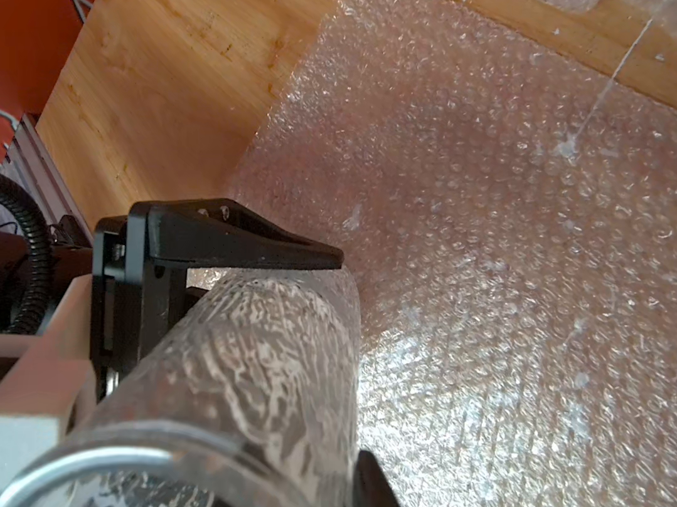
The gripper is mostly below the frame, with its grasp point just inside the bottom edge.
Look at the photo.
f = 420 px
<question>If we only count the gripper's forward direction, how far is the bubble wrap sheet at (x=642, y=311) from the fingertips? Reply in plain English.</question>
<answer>Along the tool axis, the bubble wrap sheet at (x=642, y=311) sits beyond the tool tip by 121 millimetres.</answer>
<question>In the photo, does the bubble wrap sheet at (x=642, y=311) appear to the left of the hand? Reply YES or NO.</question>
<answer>NO</answer>
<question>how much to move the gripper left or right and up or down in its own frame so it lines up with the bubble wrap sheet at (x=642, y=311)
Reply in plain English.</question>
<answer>To center the bubble wrap sheet at (x=642, y=311) on the tool axis, the gripper moves 176 millimetres to the right and 45 millimetres down.</answer>
